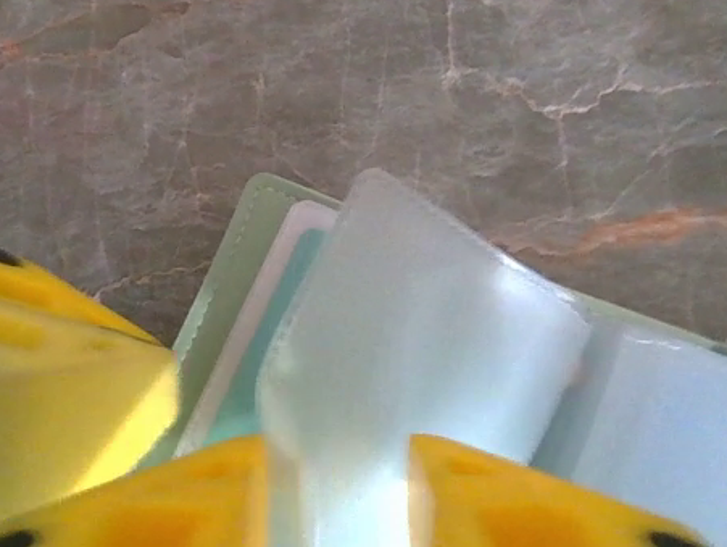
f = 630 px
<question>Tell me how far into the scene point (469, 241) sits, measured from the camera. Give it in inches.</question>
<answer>5.3 inches</answer>
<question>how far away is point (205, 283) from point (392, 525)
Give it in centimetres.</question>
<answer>7.2 centimetres</answer>
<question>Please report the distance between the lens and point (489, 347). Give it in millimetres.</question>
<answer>124 millimetres</answer>
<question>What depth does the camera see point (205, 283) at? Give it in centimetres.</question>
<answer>15.6 centimetres</answer>
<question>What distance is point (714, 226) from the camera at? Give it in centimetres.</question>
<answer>12.3 centimetres</answer>
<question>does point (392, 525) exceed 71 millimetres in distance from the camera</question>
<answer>yep</answer>
